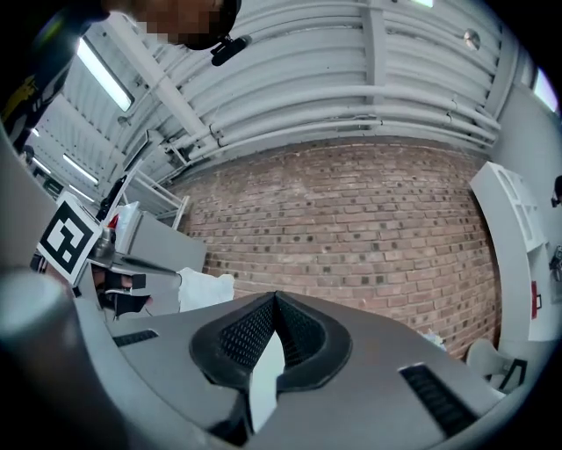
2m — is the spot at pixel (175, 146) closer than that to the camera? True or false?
True.
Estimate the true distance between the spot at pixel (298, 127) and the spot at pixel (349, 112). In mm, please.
Best guess: 435mm.
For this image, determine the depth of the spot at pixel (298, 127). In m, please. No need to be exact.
Around 0.96m.
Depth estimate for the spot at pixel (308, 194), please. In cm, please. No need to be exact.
That's 86cm.
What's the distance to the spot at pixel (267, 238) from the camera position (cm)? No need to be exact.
That's 82cm.
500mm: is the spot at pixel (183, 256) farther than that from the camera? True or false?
True.
